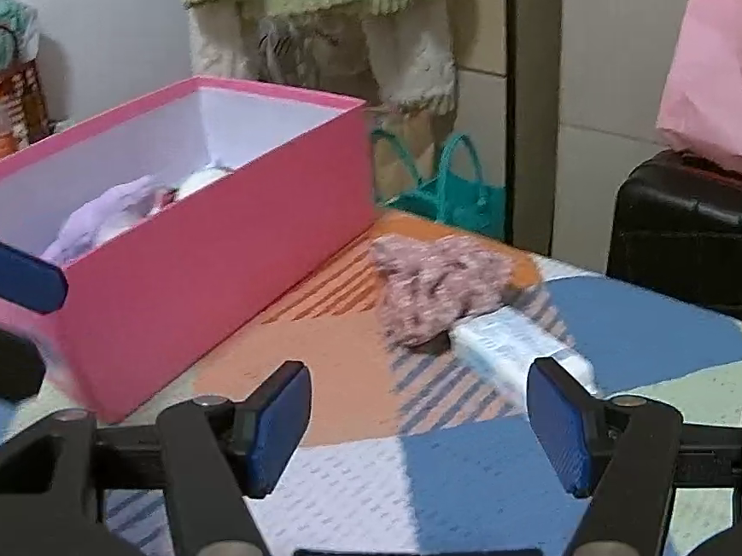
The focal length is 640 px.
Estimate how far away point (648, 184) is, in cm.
90.4
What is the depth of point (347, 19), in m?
1.448
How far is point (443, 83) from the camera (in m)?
1.384
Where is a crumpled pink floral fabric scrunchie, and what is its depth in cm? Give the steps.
Pixel: (439, 282)
Edges: (384, 290), (506, 290)
Size in the image = 506 - 384 = 122 px
Real size ~ 7.7 cm
Distance = focal length * real size / size in the image = 640 * 7.7 / 122 = 40.4 cm
